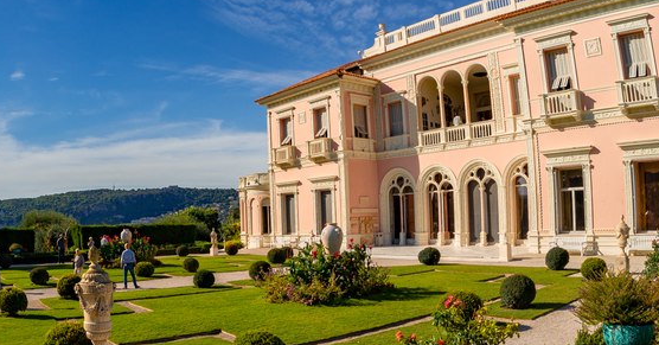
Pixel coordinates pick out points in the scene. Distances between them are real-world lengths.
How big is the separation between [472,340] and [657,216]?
24152mm

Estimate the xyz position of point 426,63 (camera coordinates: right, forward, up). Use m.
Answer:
(4.82, 32.90, 5.62)

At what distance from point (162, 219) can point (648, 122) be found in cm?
4482

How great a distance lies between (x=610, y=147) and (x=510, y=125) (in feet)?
15.6

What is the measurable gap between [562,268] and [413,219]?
1218 centimetres

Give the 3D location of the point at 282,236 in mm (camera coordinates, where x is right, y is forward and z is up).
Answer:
(-3013, 37013, -4028)

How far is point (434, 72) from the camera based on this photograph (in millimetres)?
32554

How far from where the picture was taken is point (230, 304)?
16.6 metres

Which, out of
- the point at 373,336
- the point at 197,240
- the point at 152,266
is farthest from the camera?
the point at 197,240

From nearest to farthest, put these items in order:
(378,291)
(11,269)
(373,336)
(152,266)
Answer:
(373,336) → (378,291) → (152,266) → (11,269)

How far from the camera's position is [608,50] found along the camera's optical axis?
26.4 m

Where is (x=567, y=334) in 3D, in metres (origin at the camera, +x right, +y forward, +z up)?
(4.47, 12.16, -3.16)

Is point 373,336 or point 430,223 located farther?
point 430,223

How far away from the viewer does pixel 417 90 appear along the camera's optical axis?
33216 mm

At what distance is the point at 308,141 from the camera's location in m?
34.4

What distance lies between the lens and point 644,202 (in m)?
25.9

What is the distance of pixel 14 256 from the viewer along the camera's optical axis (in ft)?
116

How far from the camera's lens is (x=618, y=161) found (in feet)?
84.3

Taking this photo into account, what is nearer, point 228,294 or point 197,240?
point 228,294

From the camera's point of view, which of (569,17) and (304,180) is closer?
(569,17)

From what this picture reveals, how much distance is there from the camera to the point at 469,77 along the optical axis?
3239 cm

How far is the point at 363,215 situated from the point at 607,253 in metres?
11.9

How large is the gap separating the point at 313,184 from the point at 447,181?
7337 millimetres
